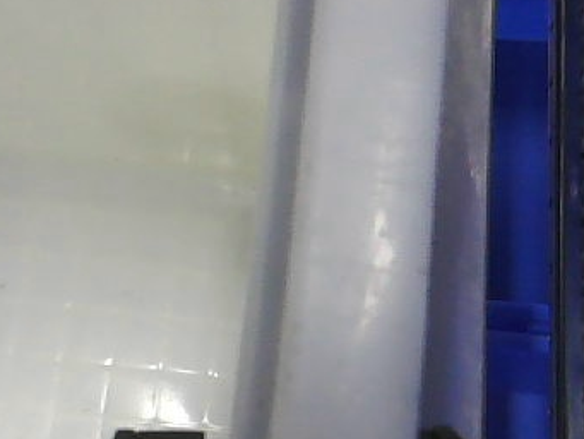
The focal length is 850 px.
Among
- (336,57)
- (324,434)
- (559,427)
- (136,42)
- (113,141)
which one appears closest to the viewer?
(324,434)

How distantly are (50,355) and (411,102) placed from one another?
0.208m

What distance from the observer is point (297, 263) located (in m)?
0.111

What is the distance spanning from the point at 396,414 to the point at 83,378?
21.2 cm

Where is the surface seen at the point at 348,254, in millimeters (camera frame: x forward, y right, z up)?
(111, 8, -5)

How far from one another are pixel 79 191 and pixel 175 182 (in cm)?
3.8

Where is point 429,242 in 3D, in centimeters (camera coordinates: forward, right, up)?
(11.4, 1.9, -0.3)

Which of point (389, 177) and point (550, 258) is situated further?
point (550, 258)

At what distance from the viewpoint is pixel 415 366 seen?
0.107 meters

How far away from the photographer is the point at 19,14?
243 mm

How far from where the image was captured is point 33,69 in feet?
0.877

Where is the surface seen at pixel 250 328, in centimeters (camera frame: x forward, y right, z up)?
(11.7, -0.6, -1.5)

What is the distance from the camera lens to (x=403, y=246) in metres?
0.112

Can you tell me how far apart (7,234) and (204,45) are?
12.1cm

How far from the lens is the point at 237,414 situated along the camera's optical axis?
0.110m

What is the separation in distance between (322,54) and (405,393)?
0.049 m

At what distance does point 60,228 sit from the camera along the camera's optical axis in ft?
1.038

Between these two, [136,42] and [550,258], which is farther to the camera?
[550,258]

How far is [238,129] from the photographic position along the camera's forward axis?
28.7cm

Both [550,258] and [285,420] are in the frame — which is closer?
[285,420]

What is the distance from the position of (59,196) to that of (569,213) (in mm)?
229

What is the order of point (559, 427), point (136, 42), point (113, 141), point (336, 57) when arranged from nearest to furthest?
1. point (336, 57)
2. point (136, 42)
3. point (113, 141)
4. point (559, 427)

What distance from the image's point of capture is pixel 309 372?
105 millimetres
